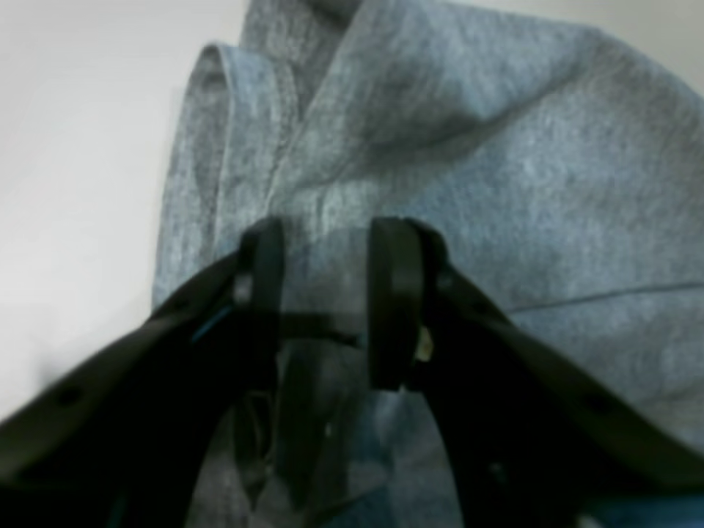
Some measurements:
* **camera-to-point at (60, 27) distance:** 11.5 cm
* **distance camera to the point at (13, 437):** 5.1 cm
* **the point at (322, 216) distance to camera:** 12.9 cm
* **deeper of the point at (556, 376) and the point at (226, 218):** the point at (226, 218)
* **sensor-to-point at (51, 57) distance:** 11.5 cm
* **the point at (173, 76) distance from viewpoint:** 12.6 cm
